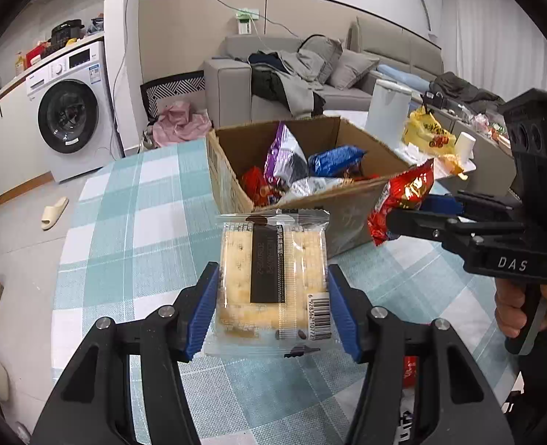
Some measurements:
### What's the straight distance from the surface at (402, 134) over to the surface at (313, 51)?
107.5 centimetres or so.

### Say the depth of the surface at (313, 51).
It's about 126.1 centimetres away.

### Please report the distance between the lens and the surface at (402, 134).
Roughly 69.3 centimetres from the viewpoint.

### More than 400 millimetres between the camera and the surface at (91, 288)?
no

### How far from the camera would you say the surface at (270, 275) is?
Somewhere near 12.1 centimetres.

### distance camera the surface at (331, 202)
The surface at (331, 202) sits about 17.8 centimetres away.

